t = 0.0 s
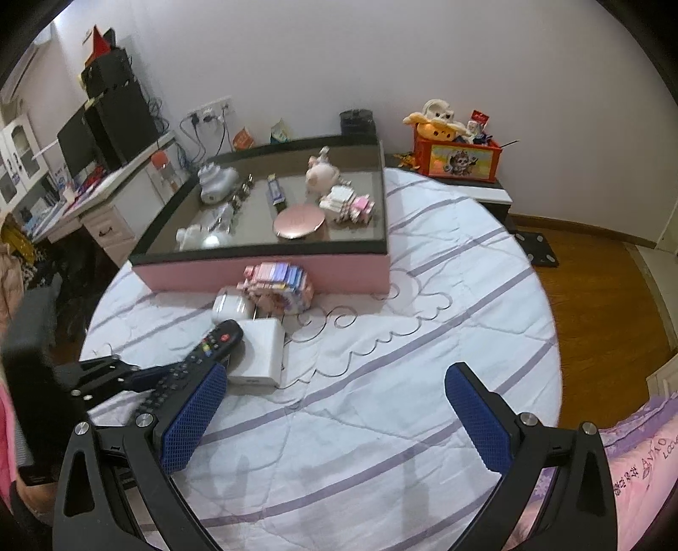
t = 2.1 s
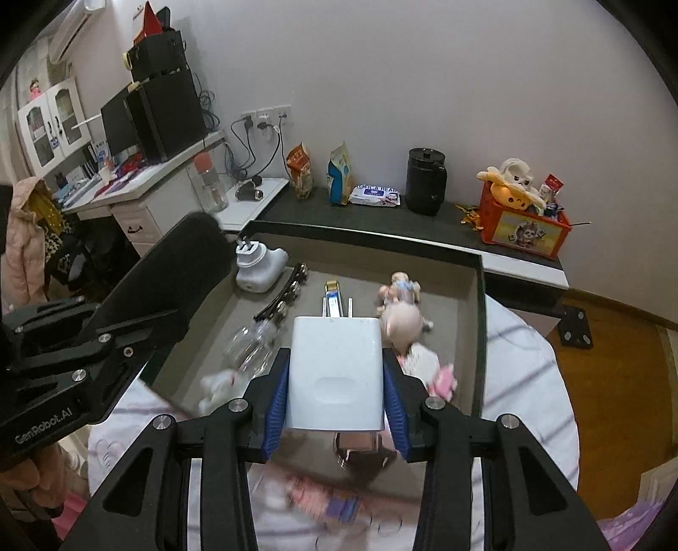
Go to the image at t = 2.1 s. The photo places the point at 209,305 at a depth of 0.27 metres.
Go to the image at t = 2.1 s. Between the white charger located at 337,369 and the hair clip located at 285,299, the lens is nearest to the white charger.
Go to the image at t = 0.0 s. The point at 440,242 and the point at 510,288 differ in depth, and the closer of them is the point at 510,288.
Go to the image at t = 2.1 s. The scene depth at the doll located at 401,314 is 0.22 metres.
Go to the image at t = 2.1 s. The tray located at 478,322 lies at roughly 0.21 metres from the camera.
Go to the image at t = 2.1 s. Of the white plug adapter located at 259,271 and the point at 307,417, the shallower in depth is the point at 307,417.
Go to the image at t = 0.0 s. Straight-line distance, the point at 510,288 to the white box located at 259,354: 0.23 metres.
